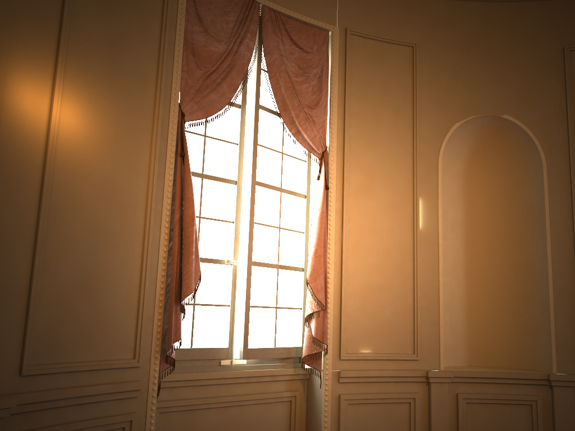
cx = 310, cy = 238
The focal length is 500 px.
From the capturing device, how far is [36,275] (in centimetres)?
248

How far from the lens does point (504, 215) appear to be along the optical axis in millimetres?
4738

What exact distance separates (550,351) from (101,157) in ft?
12.3

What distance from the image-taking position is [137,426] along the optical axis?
2.93 metres

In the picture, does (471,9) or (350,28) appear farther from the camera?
(471,9)

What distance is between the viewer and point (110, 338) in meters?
2.85

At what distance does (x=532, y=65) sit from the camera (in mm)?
4551

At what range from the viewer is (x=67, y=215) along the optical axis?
268 cm

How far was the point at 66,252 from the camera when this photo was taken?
2.66m

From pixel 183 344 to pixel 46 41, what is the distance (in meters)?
2.03

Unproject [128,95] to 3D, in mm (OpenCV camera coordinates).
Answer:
(-1116, -879, 3050)

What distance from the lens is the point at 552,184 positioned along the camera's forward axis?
4.36 m

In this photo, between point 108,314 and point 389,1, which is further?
point 389,1

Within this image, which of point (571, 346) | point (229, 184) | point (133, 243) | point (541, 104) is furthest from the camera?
point (541, 104)

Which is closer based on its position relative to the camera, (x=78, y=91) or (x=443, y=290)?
(x=78, y=91)

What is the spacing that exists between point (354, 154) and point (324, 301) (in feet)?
4.22

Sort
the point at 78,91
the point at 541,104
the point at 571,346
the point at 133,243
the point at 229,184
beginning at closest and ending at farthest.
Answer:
the point at 78,91 < the point at 133,243 < the point at 229,184 < the point at 571,346 < the point at 541,104

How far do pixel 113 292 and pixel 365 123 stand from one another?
2.50 meters

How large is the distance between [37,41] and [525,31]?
4062 mm

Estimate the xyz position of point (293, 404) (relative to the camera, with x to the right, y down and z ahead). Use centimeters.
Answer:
(-13, 131, 393)

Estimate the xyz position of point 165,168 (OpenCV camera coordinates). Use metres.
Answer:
(-0.94, -0.45, 3.23)

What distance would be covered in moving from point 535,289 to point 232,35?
3314mm

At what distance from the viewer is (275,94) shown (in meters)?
3.94
